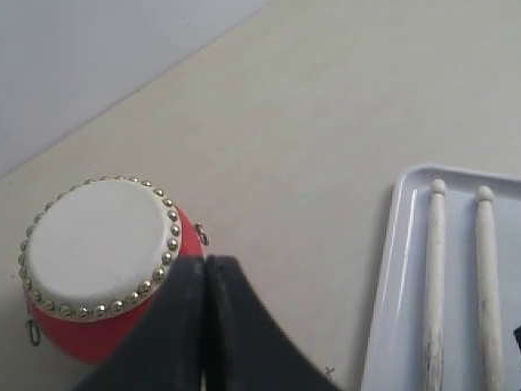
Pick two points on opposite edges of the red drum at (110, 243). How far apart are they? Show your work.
Physical size ≈ 13.7 cm
Edge pixels: (35, 325), (160, 190)
Size in the image = √((160 - 35)² + (325 - 190)²) = 184 px
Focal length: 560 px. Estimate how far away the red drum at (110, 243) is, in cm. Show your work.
Depth = focal length · physical size / size in the image = 560 · 13.7 / 184 = 41.7 cm
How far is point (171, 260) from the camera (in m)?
0.403
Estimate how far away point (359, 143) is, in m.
0.578
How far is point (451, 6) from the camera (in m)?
0.700
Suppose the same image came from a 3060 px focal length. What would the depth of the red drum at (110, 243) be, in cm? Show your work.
Depth = focal length · physical size / size in the image = 3060 · 13.7 / 184 = 227.8 cm
